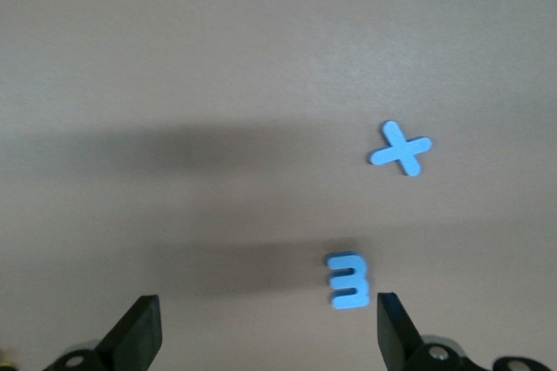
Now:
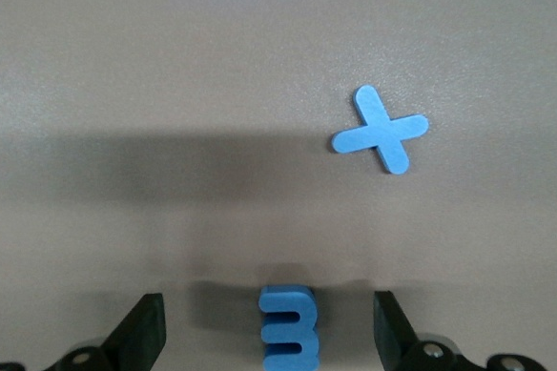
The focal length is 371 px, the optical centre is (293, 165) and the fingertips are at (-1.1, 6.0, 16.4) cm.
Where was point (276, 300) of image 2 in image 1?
[338, 261]
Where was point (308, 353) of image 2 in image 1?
[362, 293]
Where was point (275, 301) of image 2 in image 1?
[338, 262]
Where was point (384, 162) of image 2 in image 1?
[404, 169]
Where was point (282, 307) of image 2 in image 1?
[343, 266]
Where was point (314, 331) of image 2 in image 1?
[365, 279]
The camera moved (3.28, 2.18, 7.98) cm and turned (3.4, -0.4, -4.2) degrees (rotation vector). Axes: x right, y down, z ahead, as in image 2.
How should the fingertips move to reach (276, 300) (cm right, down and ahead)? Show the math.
Same point in image 1: (338, 261)
Lens distortion: small
With the camera's turn undone = (338, 261) rotated by (-3.4, 0.4, 4.2) degrees = (333, 288)
Parallax in x = 333 - 276 = 57 px
Pixels from centre = 333 - 293 = 40 px
Depth = (focal length * move right - pixels from centre * move ahead) / parallax = (371 * 3.28 - 40 * 7.98) / 57 = (1216.88 - 319.2) / 57 = 897.68 / 57 = 15.7 cm
Right of the camera = (x - centre x) * depth / focal length = (276 - 293) * 15.7 / 371 = -0.7 cm
Down from the camera = (y - centre y) * depth / focal length = (300 - 165) * 15.7 / 371 = 5.7 cm
Offset = (right, down, depth) - fingertips = (-0.7, 5.7, 15.7) - (-1.1, 6.0, 16.4) = (0.4, -0.3, -0.7) cm
Would the fingertips close on that exact spot? yes
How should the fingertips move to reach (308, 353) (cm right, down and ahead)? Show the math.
Same point in image 1: (362, 293)
Lens distortion: small
With the camera's turn undone = (362, 293) rotated by (-3.4, 0.4, 4.2) degrees = (356, 323)
Parallax in x = 356 - 308 = 48 px
Pixels from centre = 356 - 293 = 63 px
Depth = (focal length * move right - pixels from centre * move ahead) / parallax = (371 * 3.28 - 63 * 7.98) / 48 = (1216.88 - 502.74) / 48 = 714.14 / 48 = 14.9 cm
Right of the camera = (x - centre x) * depth / focal length = (308 - 293) * 14.9 / 371 = 0.6 cm
Down from the camera = (y - centre y) * depth / focal length = (353 - 165) * 14.9 / 371 = 7.6 cm
Offset = (right, down, depth) - fingertips = (0.6, 7.6, 14.9) - (-1.1, 6.0, 16.4) = (1.7, 1.6, -1.5) cm
Would the fingertips close on that exact spot? maybe
